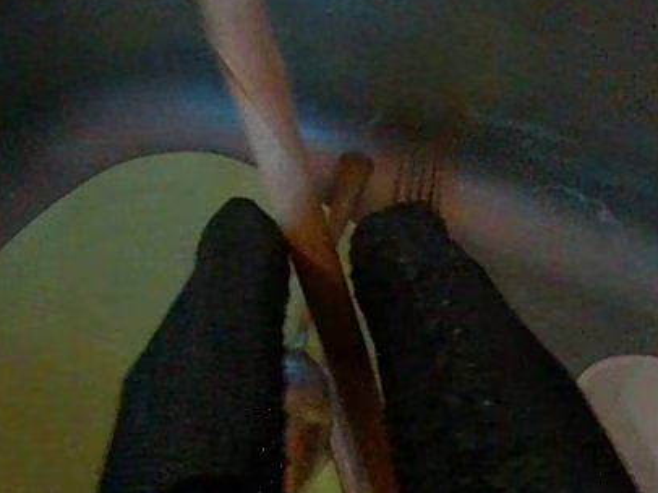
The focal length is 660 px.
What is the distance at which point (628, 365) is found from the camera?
0.287 m

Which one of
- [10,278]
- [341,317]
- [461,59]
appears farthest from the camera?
[461,59]

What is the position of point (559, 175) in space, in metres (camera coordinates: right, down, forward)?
(0.117, -0.036, 0.338)

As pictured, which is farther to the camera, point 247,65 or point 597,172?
point 597,172

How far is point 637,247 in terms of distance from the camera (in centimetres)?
34.1

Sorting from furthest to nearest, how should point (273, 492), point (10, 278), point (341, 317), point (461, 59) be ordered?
point (461, 59)
point (10, 278)
point (341, 317)
point (273, 492)

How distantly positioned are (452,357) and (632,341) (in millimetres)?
290

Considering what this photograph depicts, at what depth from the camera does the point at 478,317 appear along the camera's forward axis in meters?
0.072

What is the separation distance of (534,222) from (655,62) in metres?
0.097

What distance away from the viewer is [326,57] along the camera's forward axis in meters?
0.323

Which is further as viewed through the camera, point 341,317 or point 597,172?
point 597,172

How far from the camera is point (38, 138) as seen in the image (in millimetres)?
296

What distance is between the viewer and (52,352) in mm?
258

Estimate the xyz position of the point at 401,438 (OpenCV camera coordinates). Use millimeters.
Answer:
(7, 20, 70)

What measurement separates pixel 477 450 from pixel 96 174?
0.945 feet

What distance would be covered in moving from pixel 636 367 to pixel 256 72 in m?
0.247

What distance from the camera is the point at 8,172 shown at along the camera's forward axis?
0.285 metres

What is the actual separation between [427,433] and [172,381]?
26 millimetres

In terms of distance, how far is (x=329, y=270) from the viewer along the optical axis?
9.7 cm

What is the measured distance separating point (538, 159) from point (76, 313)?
23.4 cm

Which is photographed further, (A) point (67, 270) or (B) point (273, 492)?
(A) point (67, 270)

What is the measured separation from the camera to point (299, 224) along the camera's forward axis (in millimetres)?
97

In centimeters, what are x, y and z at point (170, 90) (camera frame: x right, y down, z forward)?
(-8.3, -8.2, 33.1)
